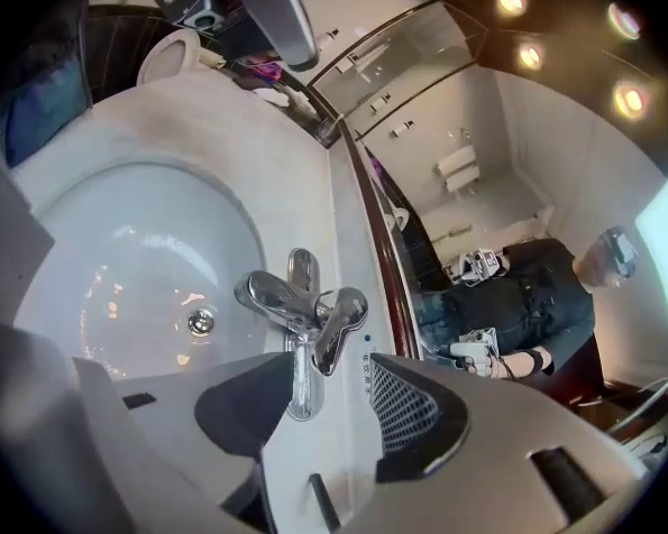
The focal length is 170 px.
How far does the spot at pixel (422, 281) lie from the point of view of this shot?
Estimated at 1.958 meters.
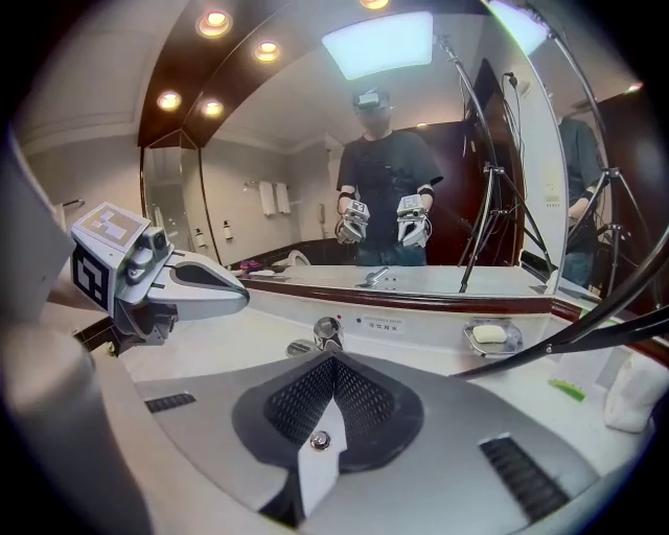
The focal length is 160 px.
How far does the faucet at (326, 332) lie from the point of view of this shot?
Estimated at 0.272 meters.
